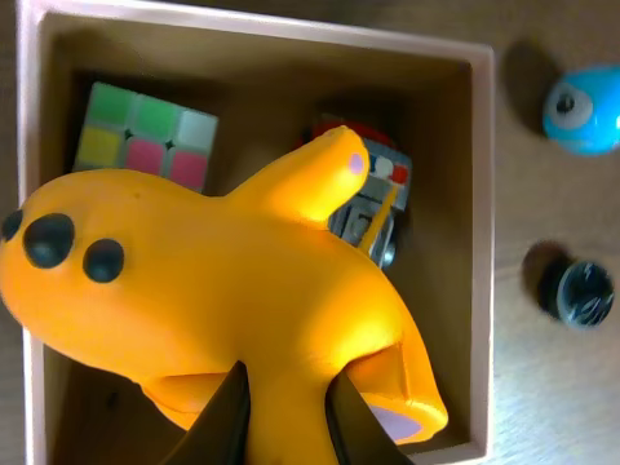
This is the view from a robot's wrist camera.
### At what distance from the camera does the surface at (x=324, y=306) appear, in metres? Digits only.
0.093

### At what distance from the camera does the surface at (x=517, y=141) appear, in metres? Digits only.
0.323

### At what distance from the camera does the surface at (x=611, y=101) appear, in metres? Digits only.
0.282

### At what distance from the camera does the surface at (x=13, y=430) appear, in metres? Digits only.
0.221

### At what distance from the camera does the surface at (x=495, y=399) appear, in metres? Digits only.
0.321

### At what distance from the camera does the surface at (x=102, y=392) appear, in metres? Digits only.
0.232

